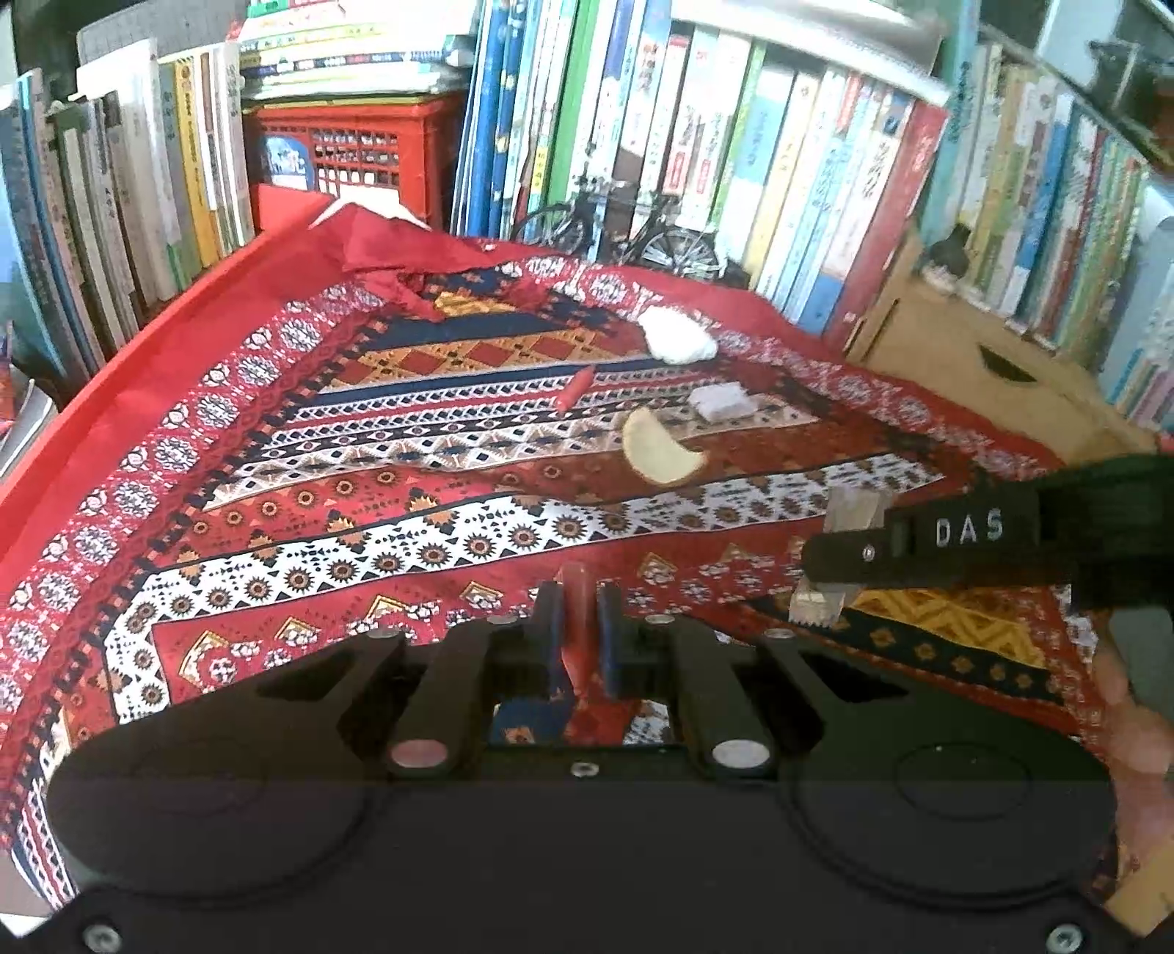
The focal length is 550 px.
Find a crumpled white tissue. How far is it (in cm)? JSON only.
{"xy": [674, 335], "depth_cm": 37.0}
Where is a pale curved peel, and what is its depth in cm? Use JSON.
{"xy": [660, 455], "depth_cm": 31.5}
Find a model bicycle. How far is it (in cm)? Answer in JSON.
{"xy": [624, 228], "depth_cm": 41.7}
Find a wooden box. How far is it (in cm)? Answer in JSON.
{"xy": [976, 368], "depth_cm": 35.8}
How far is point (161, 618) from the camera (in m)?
0.215
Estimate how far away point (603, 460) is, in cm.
31.5
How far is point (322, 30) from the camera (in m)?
0.315
